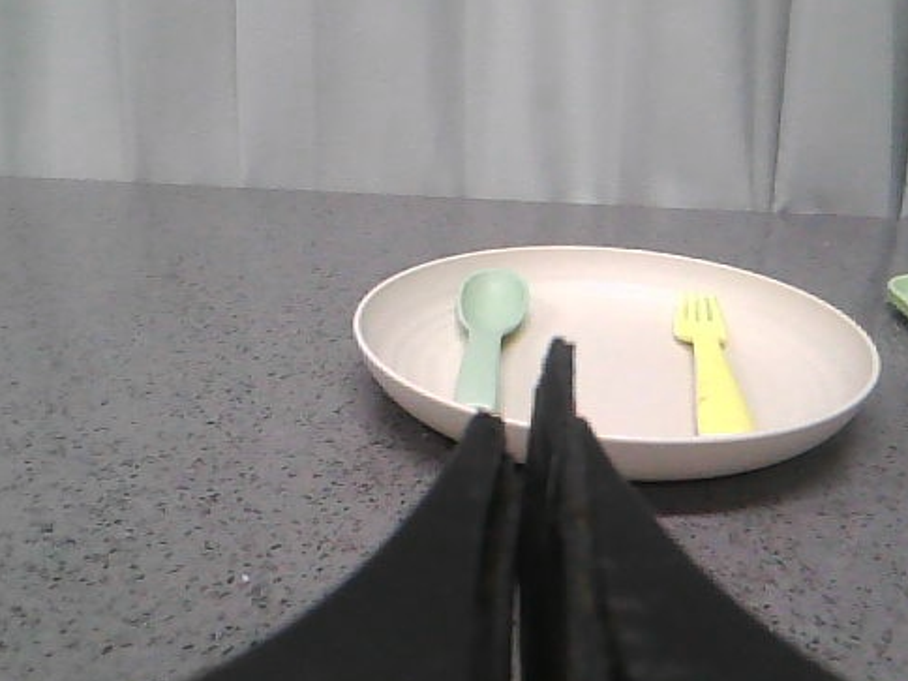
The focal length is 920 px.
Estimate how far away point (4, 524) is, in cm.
29.1
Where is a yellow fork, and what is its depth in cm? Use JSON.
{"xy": [721, 411], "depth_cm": 36.2}
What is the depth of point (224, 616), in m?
0.26
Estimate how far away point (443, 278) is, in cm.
46.9
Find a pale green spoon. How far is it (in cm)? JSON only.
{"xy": [492, 302], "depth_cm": 45.7}
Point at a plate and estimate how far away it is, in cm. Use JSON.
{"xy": [805, 361], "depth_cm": 42.2}
